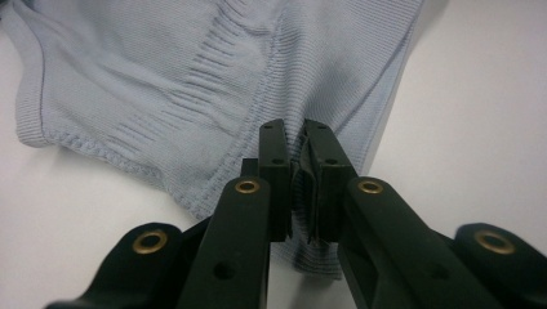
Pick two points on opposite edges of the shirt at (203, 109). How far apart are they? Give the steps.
True size ~ 14.0 cm
Opposite edges: (17, 109), (383, 109)
Size in the image = 383 - 17 = 366 px
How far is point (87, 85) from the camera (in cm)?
11.6
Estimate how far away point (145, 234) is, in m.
0.063
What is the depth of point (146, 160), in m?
0.102
